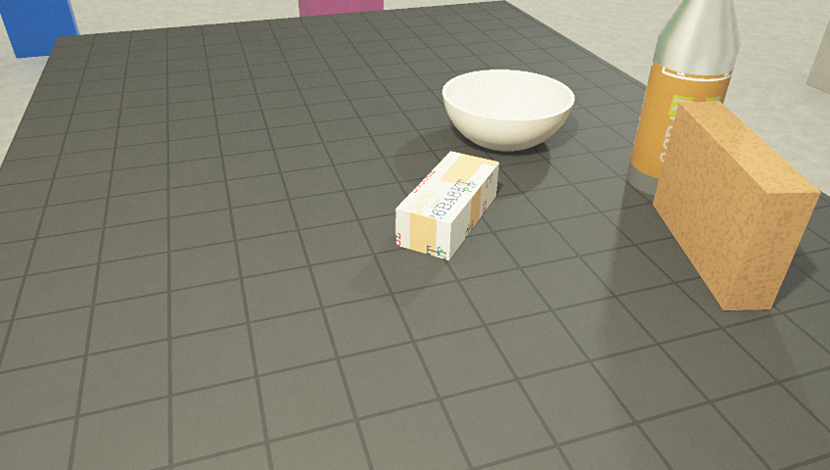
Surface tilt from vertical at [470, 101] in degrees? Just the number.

32

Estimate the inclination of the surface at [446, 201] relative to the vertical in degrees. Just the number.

90

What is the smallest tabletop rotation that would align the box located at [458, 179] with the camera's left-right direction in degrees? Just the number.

64

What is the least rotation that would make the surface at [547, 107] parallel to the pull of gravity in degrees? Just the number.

31

